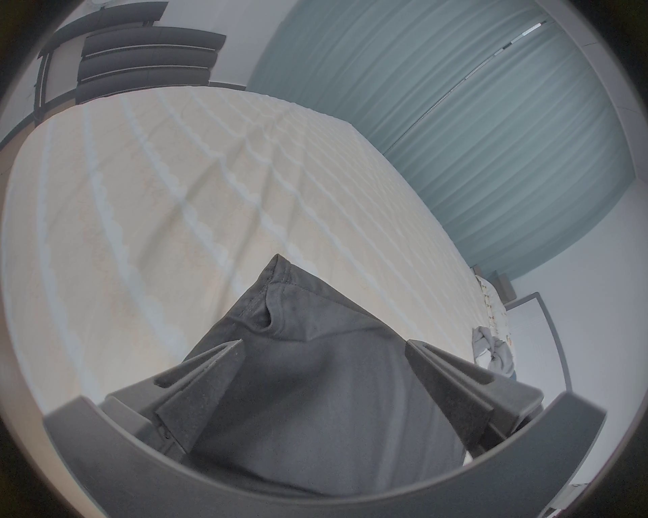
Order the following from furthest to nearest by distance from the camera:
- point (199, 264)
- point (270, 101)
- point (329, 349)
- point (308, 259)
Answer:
point (270, 101)
point (308, 259)
point (329, 349)
point (199, 264)

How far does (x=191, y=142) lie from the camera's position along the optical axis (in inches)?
7.36

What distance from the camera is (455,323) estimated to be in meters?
0.42

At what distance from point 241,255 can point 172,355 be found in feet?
0.35

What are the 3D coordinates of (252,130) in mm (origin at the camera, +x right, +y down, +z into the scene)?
(-141, -258, 286)

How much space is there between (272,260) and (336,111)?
1.62 metres

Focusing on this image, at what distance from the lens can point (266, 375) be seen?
0.393ft

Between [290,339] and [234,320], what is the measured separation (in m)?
0.05

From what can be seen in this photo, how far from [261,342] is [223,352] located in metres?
0.06

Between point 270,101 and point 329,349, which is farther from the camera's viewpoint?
point 270,101

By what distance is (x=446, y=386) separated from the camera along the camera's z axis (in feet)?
0.17

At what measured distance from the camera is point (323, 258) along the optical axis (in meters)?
0.23

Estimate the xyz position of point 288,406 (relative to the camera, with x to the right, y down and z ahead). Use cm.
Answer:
(-2.8, 12.0, 11.6)

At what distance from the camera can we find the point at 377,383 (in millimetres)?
176

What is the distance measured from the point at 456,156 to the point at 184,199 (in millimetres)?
1569

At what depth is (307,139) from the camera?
41.3 centimetres

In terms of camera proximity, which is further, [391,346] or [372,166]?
[372,166]

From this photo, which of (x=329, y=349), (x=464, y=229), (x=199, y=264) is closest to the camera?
(x=199, y=264)

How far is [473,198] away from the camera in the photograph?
42.17 inches

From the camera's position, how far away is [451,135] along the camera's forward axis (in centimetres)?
92.1

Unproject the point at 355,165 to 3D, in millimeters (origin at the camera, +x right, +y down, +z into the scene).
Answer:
(102, -296, 510)

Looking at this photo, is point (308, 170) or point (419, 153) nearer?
point (308, 170)

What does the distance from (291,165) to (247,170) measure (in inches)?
3.94
